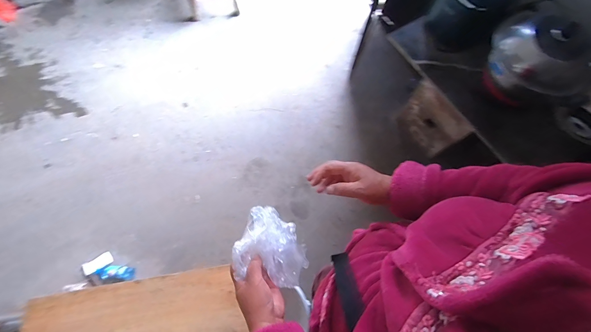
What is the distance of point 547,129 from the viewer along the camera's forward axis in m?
0.943

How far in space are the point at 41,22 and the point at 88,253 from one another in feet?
5.146

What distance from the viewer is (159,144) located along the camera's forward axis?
1473 millimetres

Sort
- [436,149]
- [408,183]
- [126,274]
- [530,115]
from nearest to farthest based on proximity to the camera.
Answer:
[408,183] < [530,115] < [126,274] < [436,149]

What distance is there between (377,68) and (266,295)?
1446mm

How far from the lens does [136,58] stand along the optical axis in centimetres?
174.5

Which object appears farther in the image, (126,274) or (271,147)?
(271,147)

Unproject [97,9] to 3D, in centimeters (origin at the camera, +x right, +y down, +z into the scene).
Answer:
(-131.5, -104.2, 184.0)

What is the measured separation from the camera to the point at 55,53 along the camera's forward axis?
5.663 feet

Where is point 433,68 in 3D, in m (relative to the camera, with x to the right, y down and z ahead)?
(0.516, -0.364, 1.039)

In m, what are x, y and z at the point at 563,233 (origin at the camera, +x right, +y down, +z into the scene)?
(0.214, 0.054, 0.222)

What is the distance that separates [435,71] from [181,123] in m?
1.267

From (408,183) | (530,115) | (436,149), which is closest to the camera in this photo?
(408,183)

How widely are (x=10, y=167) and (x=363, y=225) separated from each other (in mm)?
1885

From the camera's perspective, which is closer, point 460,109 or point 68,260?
point 460,109

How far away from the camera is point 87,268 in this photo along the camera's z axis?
1.278 meters

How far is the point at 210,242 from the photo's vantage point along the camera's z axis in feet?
4.455

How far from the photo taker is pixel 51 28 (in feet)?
5.761

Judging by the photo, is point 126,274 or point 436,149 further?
point 436,149

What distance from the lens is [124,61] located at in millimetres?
1717

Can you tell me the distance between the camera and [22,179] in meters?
1.453

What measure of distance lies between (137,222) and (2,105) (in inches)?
43.75

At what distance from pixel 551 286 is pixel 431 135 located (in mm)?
1365
